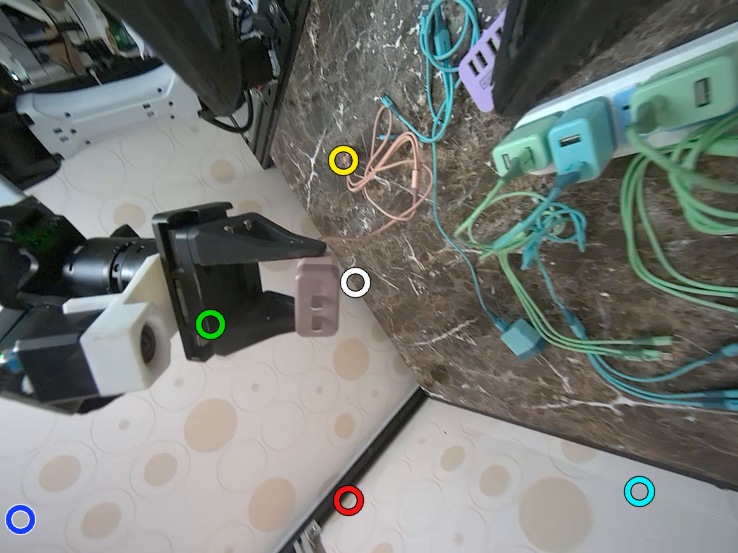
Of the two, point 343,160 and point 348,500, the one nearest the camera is point 343,160.
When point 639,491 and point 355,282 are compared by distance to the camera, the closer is point 639,491.
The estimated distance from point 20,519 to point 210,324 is twenty-seven inches.
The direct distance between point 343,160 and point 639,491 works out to twenty-five inches.
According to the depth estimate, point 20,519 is twenty-one inches from the camera.
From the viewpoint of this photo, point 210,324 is eight inches away.
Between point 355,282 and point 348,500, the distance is nineteen inches.
